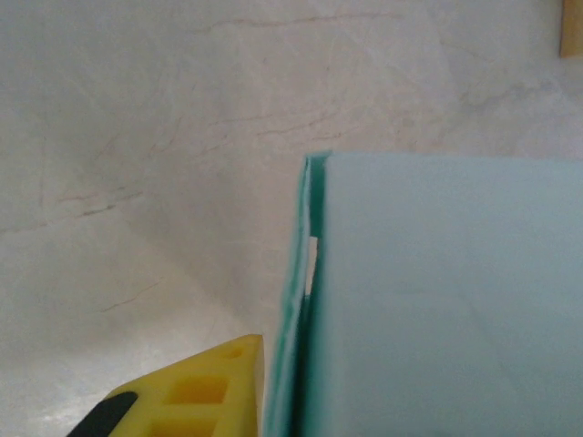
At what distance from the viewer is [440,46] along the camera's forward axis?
0.131 meters

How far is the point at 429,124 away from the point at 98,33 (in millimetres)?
111

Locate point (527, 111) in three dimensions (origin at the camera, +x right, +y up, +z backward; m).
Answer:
(0.105, 0.047, -0.154)

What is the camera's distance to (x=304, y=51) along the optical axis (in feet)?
0.365

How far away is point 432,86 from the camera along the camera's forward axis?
0.433 ft

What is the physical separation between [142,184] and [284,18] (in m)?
0.065

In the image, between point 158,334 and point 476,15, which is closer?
point 158,334

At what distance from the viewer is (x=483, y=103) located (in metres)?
0.143

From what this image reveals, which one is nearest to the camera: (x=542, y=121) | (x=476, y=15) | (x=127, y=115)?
(x=127, y=115)

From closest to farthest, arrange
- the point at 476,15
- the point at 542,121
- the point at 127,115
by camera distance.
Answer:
the point at 127,115 → the point at 476,15 → the point at 542,121

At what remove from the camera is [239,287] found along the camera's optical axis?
11.5 cm

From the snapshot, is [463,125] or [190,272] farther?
[463,125]

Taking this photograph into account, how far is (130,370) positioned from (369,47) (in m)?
0.128

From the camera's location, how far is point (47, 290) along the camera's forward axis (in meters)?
0.094

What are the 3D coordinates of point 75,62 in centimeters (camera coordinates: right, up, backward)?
(-5.3, 3.9, -8.9)

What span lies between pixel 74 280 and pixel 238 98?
0.225 ft

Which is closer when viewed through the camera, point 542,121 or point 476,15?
point 476,15

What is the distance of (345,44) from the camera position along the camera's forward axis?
116mm

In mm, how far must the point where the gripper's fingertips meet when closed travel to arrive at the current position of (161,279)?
43

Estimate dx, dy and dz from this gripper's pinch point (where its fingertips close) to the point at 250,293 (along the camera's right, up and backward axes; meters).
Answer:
(-0.013, 0.011, -0.024)

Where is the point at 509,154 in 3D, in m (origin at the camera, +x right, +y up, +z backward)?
(0.096, 0.028, -0.153)

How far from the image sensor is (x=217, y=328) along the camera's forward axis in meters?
0.114

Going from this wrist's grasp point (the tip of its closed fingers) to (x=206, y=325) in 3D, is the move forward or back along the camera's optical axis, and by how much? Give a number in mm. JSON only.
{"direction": "forward", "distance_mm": 20}

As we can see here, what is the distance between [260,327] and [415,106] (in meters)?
0.096

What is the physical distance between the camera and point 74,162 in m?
0.092

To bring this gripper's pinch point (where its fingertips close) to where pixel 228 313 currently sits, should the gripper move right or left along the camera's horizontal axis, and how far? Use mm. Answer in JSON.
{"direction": "left", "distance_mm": 19}
